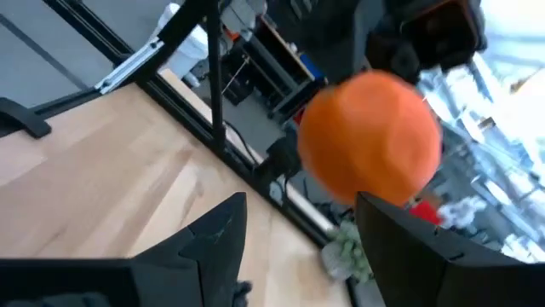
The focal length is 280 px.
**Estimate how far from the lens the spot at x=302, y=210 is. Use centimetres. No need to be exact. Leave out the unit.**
78

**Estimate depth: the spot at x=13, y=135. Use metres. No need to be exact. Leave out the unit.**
0.31

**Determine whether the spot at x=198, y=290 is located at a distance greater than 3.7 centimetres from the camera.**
yes

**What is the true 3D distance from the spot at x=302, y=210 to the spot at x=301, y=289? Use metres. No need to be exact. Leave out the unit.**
0.25

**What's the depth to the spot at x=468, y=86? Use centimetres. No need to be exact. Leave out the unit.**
398

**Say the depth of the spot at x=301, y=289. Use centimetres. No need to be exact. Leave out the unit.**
56

